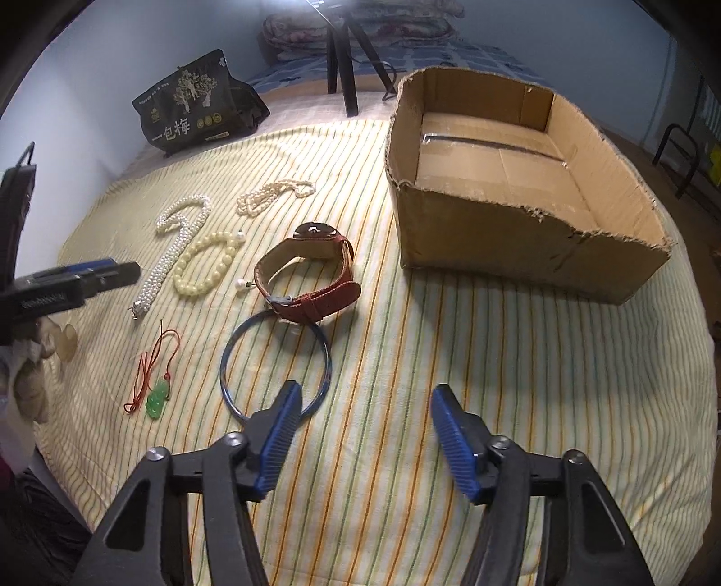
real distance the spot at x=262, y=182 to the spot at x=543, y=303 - 255 millimetres.
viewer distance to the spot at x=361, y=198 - 199 millimetres.
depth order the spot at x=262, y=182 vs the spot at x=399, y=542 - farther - The spot at x=262, y=182.
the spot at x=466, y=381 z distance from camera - 130 millimetres.
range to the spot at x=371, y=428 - 127 millimetres.
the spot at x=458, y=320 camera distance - 145 millimetres.
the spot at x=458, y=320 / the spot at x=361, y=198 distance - 119 millimetres.
